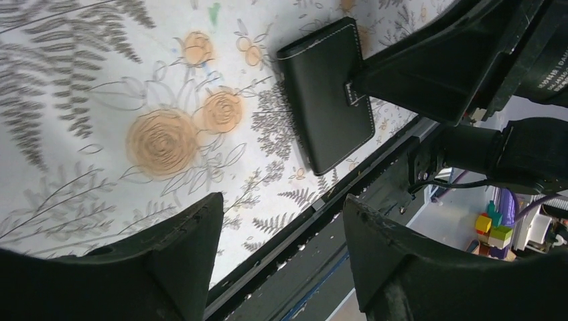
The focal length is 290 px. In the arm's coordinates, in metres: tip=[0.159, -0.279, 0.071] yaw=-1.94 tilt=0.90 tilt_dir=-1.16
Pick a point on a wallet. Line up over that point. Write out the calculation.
Wallet: at (320, 60)
Spot straight below the gripper: (221, 171)
Gap right in the picture ≈ 0.072 m
Gap up in the picture ≈ 0.073 m
Picture right, in the arm's axes = (cos(yaw), sin(yaw)) = (cos(-1.94), sin(-1.94)) = (-0.361, -0.933)
Picture up, in the arm's axes = (-sin(yaw), cos(yaw)) = (0.933, -0.361)
Move = gap right · picture right + gap up · picture up = 0.072 · (-0.361, -0.933) + 0.073 · (0.933, -0.361) = (0.042, -0.094) m
New position = tip + move = (0.159, -0.279) + (0.042, -0.094) = (0.201, -0.373) m
Distance to move = √(0.042² + (-0.094)²) = 0.103 m
Lined up before the move (within 0.02 m)? 0.103 ≥ 0.02, so no
